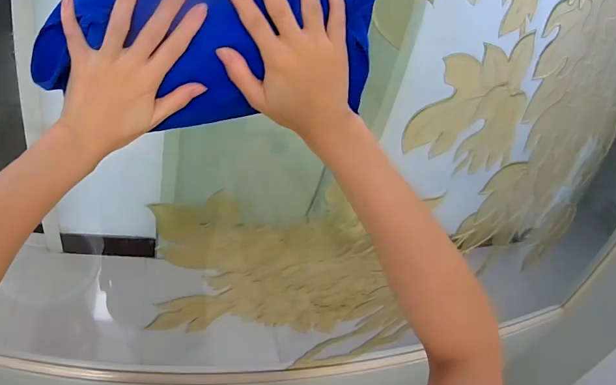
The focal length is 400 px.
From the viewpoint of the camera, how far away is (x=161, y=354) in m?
1.522

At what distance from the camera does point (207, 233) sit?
1.404 meters

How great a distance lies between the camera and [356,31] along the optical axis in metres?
0.325

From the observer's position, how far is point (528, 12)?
0.383 metres

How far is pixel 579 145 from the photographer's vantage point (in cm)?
57.6

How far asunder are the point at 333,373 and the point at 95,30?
85.4 centimetres

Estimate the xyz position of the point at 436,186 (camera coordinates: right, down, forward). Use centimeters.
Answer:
(17.2, -0.5, 51.6)

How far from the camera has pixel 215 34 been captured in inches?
11.77

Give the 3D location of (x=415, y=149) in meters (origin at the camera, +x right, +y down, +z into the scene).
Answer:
(0.130, -0.048, 0.469)

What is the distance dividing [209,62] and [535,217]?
0.659 metres

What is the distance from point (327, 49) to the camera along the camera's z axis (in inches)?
12.80

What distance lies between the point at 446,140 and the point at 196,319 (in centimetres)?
45.1

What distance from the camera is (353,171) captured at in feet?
1.119

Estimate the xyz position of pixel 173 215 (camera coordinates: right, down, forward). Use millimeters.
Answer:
(-477, 88, 1388)

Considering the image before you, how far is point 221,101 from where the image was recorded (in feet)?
1.096

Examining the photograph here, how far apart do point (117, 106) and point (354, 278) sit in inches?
17.63
